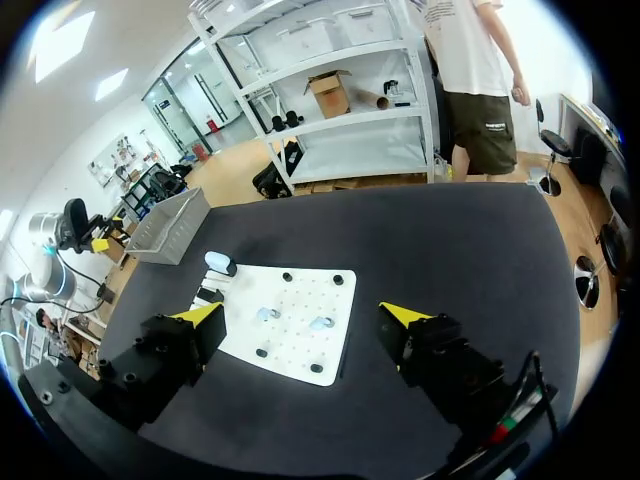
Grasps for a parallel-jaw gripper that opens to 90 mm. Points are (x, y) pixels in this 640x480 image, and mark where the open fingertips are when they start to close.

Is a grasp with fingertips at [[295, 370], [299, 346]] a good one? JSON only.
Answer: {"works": false, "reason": "misses"}

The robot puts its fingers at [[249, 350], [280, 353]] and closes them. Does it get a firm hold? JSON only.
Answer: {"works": true}

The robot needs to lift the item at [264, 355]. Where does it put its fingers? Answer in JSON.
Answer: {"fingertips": [[261, 364], [266, 343]]}

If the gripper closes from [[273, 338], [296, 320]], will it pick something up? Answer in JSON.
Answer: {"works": false, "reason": "misses"}

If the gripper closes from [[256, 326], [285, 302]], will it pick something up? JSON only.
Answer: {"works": true}

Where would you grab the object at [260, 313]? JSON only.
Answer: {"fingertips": [[261, 325], [280, 304]]}

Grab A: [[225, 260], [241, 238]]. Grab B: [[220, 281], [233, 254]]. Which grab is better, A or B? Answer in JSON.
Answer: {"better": "B", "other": "finger_hits_object"}

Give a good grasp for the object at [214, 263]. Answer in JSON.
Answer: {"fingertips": [[214, 282], [234, 252]]}

